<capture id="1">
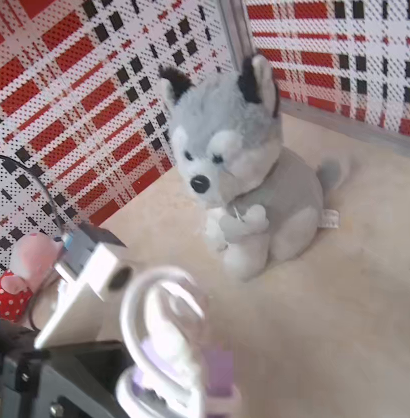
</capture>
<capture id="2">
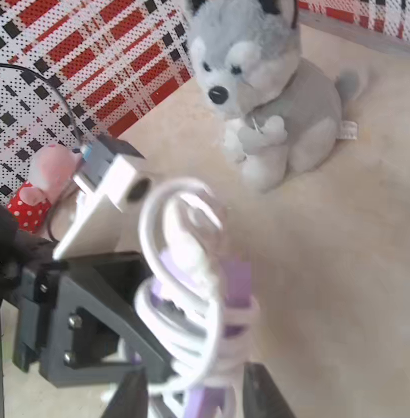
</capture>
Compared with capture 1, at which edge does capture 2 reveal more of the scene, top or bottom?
Bottom

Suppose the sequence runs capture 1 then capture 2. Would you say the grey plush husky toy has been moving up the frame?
Yes

